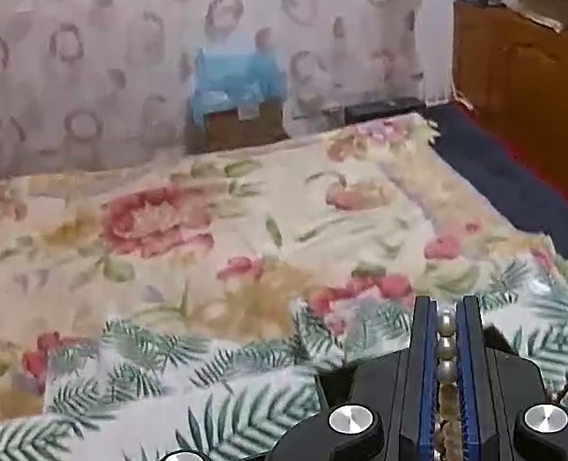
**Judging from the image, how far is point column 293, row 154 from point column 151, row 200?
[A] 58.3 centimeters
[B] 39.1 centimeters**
B

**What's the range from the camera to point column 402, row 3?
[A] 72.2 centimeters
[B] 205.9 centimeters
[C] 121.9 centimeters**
B

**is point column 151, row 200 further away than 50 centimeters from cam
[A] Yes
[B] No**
A

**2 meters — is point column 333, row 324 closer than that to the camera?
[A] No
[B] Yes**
B

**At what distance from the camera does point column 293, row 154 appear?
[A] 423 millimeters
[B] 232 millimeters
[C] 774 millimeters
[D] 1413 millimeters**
D

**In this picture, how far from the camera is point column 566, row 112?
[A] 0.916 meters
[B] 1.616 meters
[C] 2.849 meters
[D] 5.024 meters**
B

